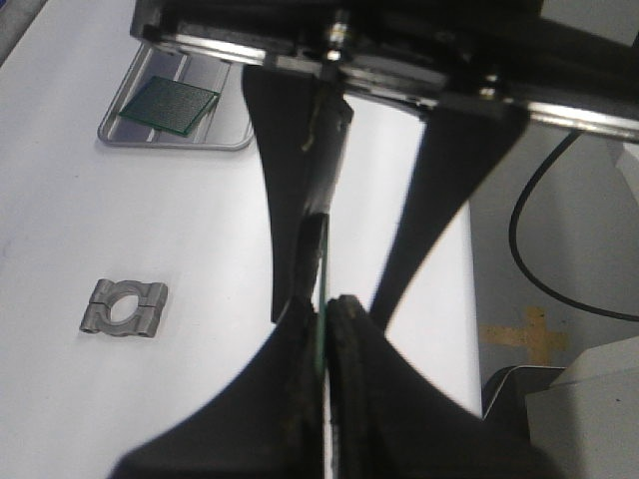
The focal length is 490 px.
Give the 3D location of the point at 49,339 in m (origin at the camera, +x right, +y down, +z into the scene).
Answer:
(-0.192, 0.087, 0.350)

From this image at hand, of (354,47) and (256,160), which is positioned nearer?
(354,47)

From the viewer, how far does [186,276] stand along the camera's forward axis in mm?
368

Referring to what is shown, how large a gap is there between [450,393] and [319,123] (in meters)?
0.23

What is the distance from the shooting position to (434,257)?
35.6 centimetres

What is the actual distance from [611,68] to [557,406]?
2.451ft

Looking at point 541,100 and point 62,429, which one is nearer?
point 541,100

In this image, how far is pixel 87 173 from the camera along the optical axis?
437 millimetres

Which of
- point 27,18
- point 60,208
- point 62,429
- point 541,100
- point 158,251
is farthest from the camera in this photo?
point 27,18

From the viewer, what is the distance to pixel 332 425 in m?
0.09

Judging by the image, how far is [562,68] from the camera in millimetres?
115

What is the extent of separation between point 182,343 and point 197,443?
11.59 inches

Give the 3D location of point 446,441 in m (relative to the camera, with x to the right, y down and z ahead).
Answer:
(0.016, 0.028, 0.062)

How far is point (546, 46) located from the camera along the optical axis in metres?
0.11

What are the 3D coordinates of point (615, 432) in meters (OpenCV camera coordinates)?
(0.367, 0.267, 0.612)

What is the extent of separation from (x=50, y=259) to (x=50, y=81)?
0.23 meters

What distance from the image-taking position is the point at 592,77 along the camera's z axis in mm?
116

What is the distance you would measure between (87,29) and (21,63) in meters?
0.08

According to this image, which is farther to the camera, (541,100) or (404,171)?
(404,171)

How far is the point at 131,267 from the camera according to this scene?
37.7 cm

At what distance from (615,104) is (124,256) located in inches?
13.85

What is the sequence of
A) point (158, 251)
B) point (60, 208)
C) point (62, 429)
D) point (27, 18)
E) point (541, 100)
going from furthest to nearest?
point (27, 18)
point (60, 208)
point (158, 251)
point (62, 429)
point (541, 100)

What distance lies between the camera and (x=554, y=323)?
3.482 ft
